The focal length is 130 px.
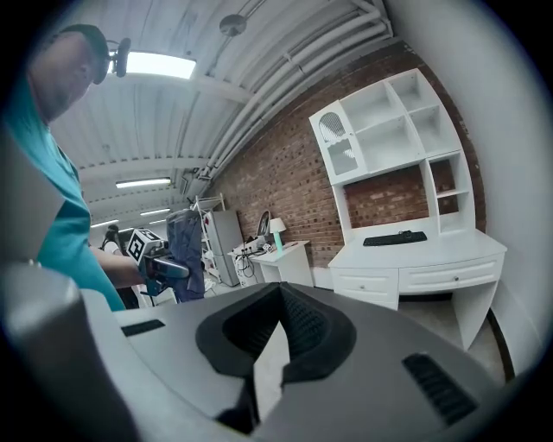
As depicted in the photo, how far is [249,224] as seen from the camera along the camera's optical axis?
8.041ft

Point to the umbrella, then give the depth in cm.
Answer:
[187,253], 24.8 cm

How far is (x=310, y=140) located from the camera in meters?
1.320

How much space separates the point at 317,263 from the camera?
62.45 inches

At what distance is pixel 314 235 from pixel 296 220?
0.971 ft

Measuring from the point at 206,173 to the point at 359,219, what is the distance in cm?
315.8

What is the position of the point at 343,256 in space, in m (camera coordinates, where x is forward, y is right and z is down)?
(0.809, 0.427, 0.241)

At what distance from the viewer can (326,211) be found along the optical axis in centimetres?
138.5

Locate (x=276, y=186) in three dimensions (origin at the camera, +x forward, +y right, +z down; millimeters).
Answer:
(1799, -38, -493)

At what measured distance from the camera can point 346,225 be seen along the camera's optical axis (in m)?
1.047

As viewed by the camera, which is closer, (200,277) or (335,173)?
(200,277)

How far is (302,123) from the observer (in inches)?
52.25

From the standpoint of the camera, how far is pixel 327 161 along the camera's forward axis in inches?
37.79

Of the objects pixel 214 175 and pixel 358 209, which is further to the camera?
pixel 214 175

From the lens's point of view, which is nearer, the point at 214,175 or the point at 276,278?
the point at 276,278

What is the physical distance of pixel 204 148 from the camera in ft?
7.673

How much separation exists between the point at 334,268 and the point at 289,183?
121.9 cm

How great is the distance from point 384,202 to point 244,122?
199.8 cm
